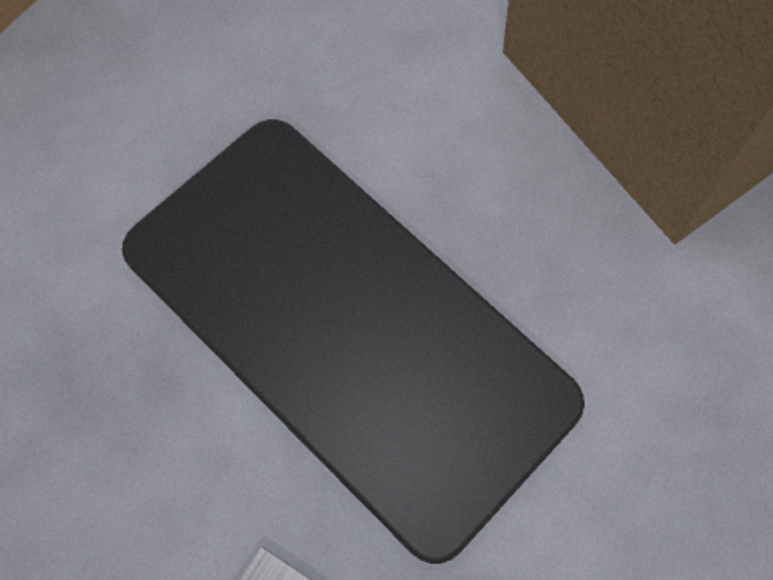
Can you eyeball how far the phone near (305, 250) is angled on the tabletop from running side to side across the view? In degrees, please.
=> 45
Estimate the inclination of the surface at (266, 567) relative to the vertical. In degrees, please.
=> 90
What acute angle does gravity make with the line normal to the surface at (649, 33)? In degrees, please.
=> 90
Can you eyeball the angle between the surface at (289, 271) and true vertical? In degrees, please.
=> 90
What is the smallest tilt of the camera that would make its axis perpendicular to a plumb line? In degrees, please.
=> 70
